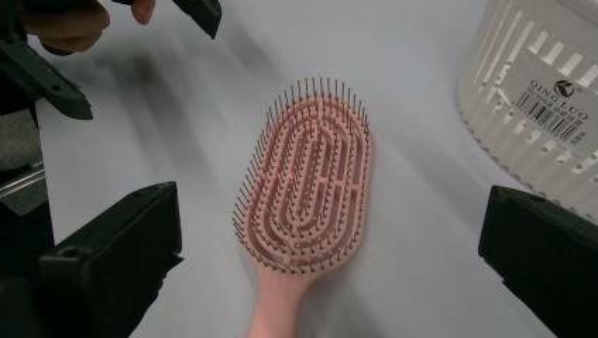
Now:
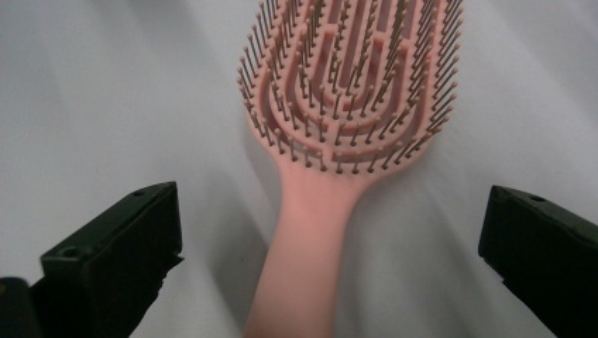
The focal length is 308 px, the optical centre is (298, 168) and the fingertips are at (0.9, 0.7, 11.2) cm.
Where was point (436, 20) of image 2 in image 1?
[359, 166]
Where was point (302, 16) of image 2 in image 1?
[275, 168]
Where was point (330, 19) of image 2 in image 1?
[292, 170]
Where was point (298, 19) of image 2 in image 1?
[272, 170]
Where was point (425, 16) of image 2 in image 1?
[351, 165]
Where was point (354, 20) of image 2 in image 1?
[306, 171]
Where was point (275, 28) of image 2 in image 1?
[258, 176]
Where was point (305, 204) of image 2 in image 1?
[271, 295]
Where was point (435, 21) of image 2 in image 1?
[358, 167]
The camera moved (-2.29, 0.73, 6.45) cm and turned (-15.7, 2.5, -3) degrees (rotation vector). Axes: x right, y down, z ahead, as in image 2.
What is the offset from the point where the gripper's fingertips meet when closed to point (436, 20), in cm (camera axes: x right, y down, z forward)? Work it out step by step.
Match in image 1: (359, 166)
Lens distortion: small
With the camera's turn undone = (359, 166) rotated by (15.7, -2.5, 3) degrees = (349, 83)
Shift in x = 349 − 436 = -87 px
Pixels from centre = 349 − 298 = 51 px
Depth = (focal length × move right − pixels from centre × move ahead) ÷ shift = (308 × (-2.29) − 51 × 6.45) ÷ (-87) = (-705.32 − 328.95) ÷ (-87) = -1034.27 ÷ (-87) = 11.9 cm
Right of the camera = (x − centre x) × depth ÷ focal length = (436 − 298) × 11.9 ÷ 308 = 5.3 cm
Down from the camera = (y − centre y) × depth ÷ focal length = (20 − 168) × 11.9 ÷ 308 = -5.7 cm
Offset = (right, down, depth) − fingertips = (5.3, -5.7, 11.9) − (0.9, 0.7, 11.2) = (4.4, -6.4, 0.7) cm
Would the fingertips close on that exact spot? no
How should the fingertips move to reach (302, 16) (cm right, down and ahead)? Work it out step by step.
Match in image 1: (275, 168)
Lens distortion: small
With the camera's turn undone = (275, 168) rotated by (15.7, -2.5, 3) degrees = (262, 80)
Shift in y = 80 − 16 = 64 px
Pixels from centre = 80 − 168 = -88 px
Depth = (focal length × move down − pixels from centre × move ahead) ÷ shift = (308 × 0.73 − (-88) × 6.45) ÷ 64 = (224.84 − (-567.6)) ÷ 64 = 792.44 ÷ 64 = 12.4 cm
Right of the camera = (x − centre x) × depth ÷ focal length = (302 − 298) × 12.4 ÷ 308 = 0.2 cm
Down from the camera = (y − centre y) × depth ÷ focal length = (16 − 168) × 12.4 ÷ 308 = -6.1 cm
Offset = (right, down, depth) − fingertips = (0.2, -6.1, 12.4) − (0.9, 0.7, 11.2) = (-0.7, -6.8, 1.2) cm
Would the fingertips close on that exact spot? no
